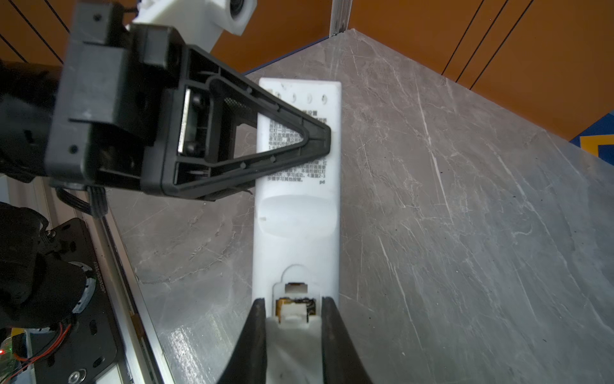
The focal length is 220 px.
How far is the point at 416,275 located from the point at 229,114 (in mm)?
286

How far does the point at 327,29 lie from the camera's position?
2.217 feet

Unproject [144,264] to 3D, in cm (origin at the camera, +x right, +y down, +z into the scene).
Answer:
(-20.4, 9.7, 28.2)

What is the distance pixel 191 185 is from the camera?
0.312 feet

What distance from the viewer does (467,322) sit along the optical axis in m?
0.251

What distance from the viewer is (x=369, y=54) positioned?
564mm

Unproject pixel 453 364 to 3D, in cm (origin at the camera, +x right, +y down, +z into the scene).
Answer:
(16.6, 18.0, 23.1)

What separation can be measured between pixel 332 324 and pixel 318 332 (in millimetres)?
21

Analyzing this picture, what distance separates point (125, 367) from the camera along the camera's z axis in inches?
9.09

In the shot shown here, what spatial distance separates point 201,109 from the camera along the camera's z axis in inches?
4.09

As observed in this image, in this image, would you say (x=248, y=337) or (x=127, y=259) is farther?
(x=127, y=259)

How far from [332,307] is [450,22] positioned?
25.12 inches

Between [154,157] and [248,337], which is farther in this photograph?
[154,157]

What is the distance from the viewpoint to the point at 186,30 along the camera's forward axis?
0.128 meters

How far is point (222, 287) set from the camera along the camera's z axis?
0.880 ft

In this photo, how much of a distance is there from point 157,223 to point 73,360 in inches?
5.95

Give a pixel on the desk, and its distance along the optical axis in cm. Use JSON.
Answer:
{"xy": [465, 233], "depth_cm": 30.9}

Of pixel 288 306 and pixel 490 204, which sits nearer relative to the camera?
pixel 288 306
